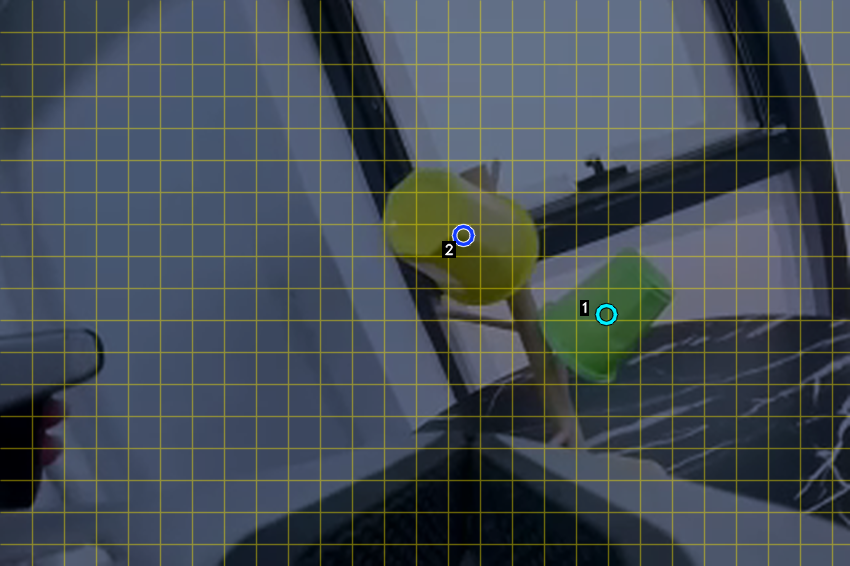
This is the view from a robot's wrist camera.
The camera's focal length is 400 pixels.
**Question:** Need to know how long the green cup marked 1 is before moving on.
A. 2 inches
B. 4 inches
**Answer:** B

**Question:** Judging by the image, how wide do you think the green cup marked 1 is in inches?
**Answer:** 2 inches

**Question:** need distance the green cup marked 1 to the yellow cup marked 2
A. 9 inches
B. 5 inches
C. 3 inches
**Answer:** B

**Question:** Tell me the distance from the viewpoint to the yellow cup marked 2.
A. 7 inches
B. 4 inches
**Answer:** A

